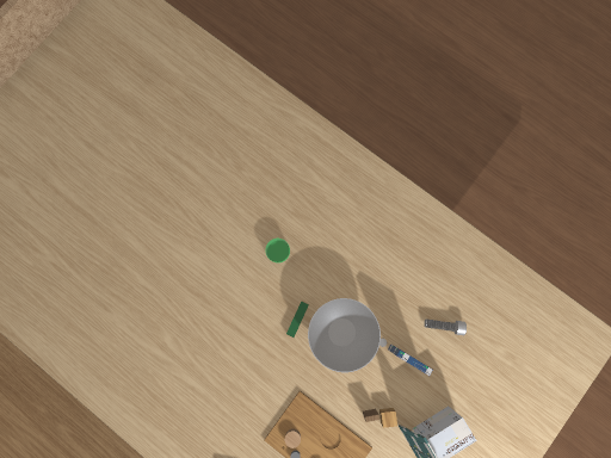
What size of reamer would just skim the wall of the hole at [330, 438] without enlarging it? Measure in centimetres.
4.4 centimetres.
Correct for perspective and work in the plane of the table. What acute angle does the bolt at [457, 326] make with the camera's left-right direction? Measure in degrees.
8°.
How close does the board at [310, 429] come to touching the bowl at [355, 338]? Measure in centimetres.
9.9 centimetres.
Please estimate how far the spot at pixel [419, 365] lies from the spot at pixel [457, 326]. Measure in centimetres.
15.5 centimetres.
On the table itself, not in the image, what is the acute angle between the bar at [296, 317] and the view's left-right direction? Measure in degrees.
65°.
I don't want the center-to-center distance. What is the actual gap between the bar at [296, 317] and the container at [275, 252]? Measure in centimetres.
9.8 centimetres.
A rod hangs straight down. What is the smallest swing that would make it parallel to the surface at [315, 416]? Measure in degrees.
90°.
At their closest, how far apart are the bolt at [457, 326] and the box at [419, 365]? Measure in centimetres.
7.0 centimetres.
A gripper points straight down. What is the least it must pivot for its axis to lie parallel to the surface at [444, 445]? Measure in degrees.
90°.
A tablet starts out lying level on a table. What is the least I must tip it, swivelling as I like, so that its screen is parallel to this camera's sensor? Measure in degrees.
8°.
